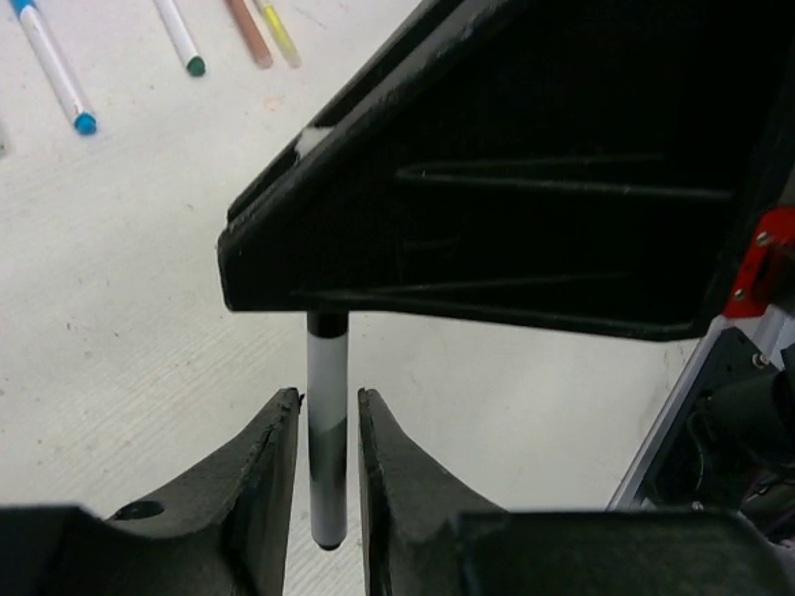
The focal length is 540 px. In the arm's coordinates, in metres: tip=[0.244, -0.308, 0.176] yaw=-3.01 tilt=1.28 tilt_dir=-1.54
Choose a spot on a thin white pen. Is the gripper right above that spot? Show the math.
Thin white pen: at (326, 428)
Going straight down, the gripper lands at: (335, 396)
Offset right in the picture ≈ -0.008 m
Offset up in the picture ≈ -0.013 m
Picture right, in the arm's axes = (cos(yaw), sin(yaw)) = (cos(-3.01), sin(-3.01)) = (-0.991, -0.131)
Picture up, in the arm's axes = (-sin(yaw), cos(yaw)) = (0.131, -0.991)
Move = offset right * picture right + offset up * picture up = -0.008 * (-0.991, -0.131) + (-0.013) * (0.131, -0.991) = (0.006, 0.014) m
Goal = tip + move = (0.244, -0.308) + (0.006, 0.014) = (0.250, -0.294) m
Length of the move = sqrt(0.006^2 + 0.014^2) = 0.015 m
Lined up (within 0.02 m)? 0.015 < 0.02, so yes
